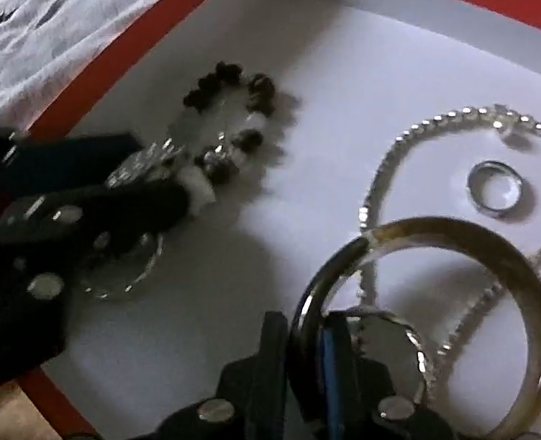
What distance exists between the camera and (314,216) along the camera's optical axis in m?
0.15

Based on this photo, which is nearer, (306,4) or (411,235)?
(411,235)

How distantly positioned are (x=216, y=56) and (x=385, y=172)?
97 mm

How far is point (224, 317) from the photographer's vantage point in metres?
0.14

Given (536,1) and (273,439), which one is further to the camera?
(536,1)

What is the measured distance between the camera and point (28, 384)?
0.11 meters

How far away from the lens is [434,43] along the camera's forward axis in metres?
0.17

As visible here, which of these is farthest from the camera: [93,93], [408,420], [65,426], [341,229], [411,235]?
[93,93]

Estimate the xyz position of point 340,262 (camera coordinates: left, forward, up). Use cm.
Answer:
(-1.9, 12.2, -1.2)

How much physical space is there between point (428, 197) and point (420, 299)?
36mm

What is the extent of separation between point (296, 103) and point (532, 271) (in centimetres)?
10.7

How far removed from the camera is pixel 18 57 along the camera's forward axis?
0.23 meters

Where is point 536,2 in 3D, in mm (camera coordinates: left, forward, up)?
(-99, 130, 83)

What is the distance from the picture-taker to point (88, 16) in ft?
0.77

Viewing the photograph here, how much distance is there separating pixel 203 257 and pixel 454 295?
0.270 ft

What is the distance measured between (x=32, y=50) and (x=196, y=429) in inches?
9.72

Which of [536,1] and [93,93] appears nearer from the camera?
[536,1]

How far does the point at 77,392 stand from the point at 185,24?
0.511 ft

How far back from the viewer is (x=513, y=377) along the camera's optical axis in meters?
0.11

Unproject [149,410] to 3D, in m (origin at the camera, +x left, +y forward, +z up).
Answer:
(0.039, 0.128, -0.060)

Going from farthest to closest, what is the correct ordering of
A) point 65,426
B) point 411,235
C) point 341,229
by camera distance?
point 341,229, point 411,235, point 65,426

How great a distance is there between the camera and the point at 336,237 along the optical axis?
5.59 inches

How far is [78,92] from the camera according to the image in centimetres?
15.8
